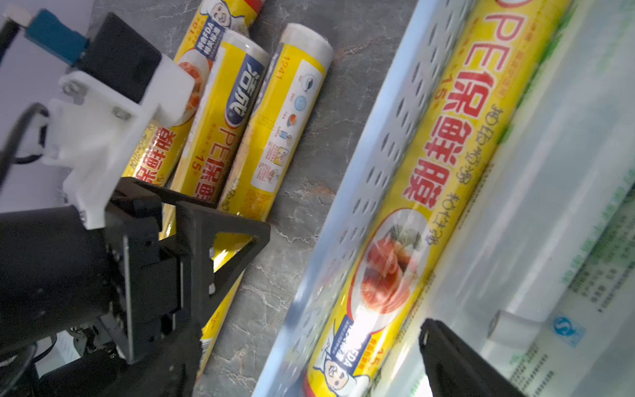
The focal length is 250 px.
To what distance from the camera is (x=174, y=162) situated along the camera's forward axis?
0.242 meters

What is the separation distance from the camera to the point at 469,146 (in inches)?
4.76

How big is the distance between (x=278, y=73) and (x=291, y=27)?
29 millimetres

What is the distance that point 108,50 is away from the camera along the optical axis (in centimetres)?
10.0

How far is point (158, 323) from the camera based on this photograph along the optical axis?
115 millimetres

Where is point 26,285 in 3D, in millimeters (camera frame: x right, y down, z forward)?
(-114, 32, 90)

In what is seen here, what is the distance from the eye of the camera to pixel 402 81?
94mm

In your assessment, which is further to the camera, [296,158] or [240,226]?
[296,158]

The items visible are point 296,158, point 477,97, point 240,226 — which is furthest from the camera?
point 296,158

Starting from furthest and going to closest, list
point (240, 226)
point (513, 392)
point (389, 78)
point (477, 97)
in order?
1. point (240, 226)
2. point (477, 97)
3. point (389, 78)
4. point (513, 392)

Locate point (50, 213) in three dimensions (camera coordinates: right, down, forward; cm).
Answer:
(-12.6, 0.6, 11.0)

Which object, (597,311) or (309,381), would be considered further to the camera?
(309,381)

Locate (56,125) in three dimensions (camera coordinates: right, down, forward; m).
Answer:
(-0.116, -0.030, 0.103)

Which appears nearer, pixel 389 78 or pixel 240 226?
pixel 389 78

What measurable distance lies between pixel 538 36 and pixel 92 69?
0.194 m

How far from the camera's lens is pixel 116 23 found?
0.331 feet

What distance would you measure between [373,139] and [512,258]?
77 millimetres

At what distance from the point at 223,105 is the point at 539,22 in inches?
7.34

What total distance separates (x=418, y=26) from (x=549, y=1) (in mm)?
72

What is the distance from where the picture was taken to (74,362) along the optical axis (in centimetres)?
27.1

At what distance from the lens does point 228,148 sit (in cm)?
19.8

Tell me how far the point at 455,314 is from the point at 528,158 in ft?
0.238

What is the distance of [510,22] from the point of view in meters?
0.115
